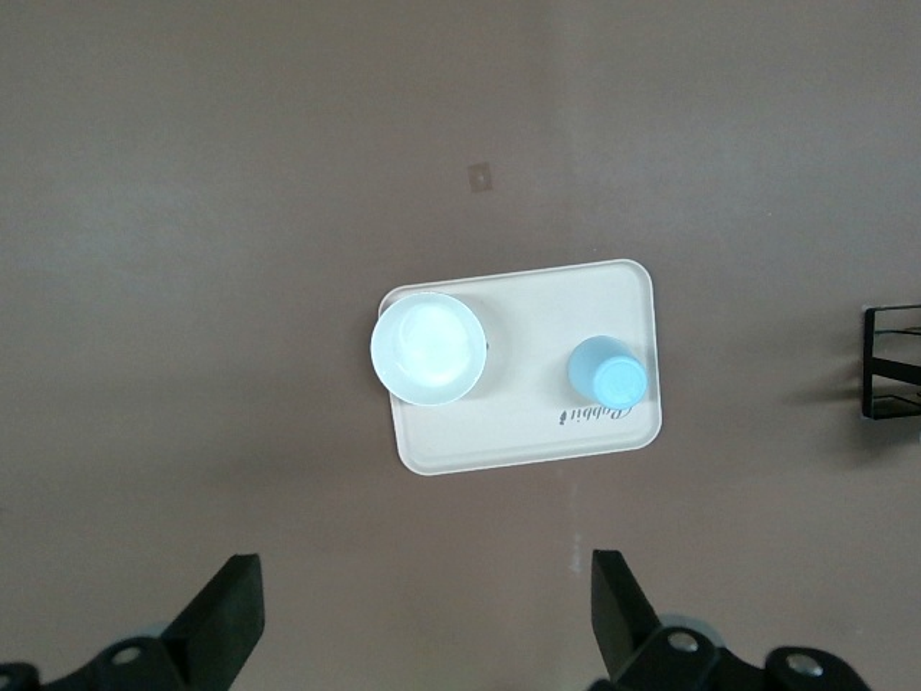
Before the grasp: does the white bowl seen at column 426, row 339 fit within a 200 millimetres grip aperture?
yes
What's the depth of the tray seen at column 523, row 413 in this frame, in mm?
646
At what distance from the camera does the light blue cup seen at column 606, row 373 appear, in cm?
55.4
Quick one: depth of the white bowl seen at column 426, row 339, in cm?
61.2
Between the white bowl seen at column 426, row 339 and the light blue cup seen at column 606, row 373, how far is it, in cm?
19.5
